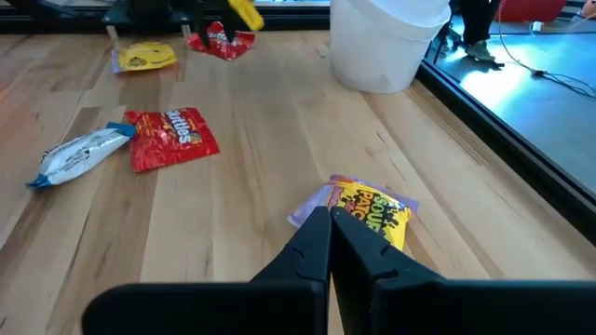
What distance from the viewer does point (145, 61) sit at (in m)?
0.38

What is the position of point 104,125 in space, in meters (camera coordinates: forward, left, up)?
(0.295, 0.196, 0.042)

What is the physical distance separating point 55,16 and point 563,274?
66.3 centimetres

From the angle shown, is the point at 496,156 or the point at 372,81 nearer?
the point at 496,156

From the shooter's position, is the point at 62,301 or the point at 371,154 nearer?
the point at 62,301

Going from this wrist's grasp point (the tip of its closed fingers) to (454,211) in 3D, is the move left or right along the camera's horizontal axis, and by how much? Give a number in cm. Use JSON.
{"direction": "right", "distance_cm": 11.1}

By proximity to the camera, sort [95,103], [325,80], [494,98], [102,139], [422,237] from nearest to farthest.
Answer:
1. [422,237]
2. [102,139]
3. [95,103]
4. [325,80]
5. [494,98]

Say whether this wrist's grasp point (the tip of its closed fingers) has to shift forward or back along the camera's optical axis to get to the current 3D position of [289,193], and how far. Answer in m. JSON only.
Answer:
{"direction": "forward", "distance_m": 0.136}

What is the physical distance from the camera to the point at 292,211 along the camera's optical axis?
0.23 metres

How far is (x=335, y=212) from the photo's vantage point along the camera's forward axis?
99mm

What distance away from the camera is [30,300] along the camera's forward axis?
0.562 ft

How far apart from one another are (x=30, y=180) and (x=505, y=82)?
9.735 ft

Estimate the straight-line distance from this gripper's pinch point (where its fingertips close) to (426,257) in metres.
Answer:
0.13

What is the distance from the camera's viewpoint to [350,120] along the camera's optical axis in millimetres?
329

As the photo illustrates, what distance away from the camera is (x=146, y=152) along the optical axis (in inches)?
10.16

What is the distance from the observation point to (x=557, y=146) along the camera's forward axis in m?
1.83

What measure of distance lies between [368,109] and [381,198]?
0.515 feet

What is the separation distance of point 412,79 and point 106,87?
0.37 meters

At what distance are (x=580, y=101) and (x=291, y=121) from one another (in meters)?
2.89

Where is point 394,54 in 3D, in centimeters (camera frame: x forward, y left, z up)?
(33.2, -9.9, 12.5)

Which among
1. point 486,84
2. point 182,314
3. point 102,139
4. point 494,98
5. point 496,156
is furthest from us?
point 486,84

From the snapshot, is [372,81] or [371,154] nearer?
[371,154]

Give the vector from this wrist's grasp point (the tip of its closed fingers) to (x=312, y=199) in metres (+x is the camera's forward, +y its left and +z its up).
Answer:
(0.109, 0.005, -0.004)

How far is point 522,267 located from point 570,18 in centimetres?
491.2

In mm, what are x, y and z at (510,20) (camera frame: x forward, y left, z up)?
(3236, -2230, 1598)

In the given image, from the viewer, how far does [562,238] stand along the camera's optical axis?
9.00 inches

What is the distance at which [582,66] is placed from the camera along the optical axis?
2.75 metres
